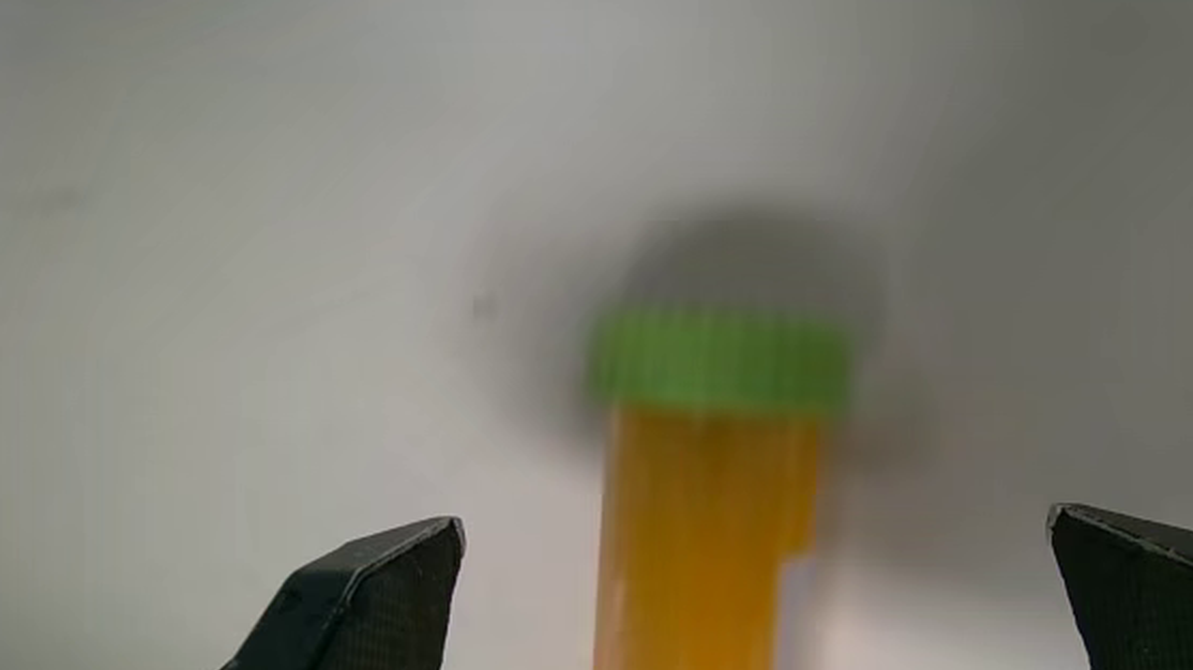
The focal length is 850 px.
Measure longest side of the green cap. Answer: ~4.0 centimeters
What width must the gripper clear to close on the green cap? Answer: ~1.3 centimeters
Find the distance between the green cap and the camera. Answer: ~10.5 centimeters
